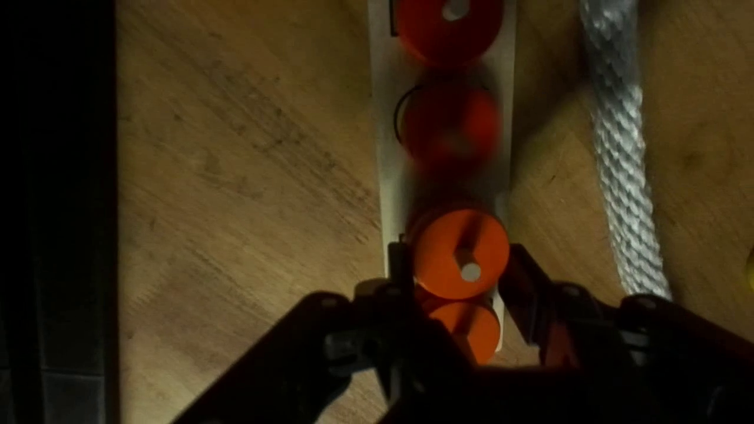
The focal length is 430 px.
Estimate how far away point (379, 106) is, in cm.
16.5
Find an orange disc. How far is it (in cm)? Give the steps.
Position in the image: (462, 246)
Edge pixels: (454, 210), (468, 298)
Size in pixels = √((468 − 454)² + (298 − 210)²) = 89 px
Actual size ≈ 3.4 cm
Depth = focal length × actual size ÷ size in pixels = 430 × 3.4 ÷ 89 = 16.4 cm
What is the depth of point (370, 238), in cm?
19.2
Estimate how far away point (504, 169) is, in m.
0.18
